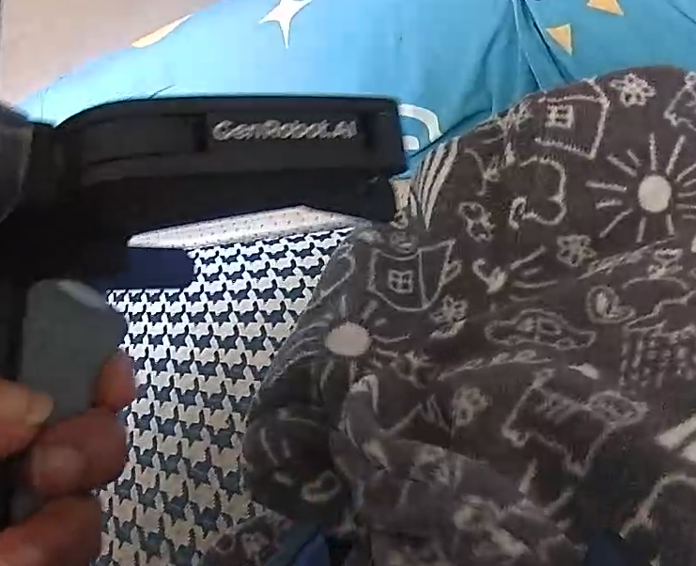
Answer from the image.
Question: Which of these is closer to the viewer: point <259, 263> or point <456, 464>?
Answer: Point <456, 464>, by the look of it.

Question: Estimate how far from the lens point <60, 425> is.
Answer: 162 millimetres or so.

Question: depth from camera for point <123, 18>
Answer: The camera is 1518 millimetres from point <123, 18>.

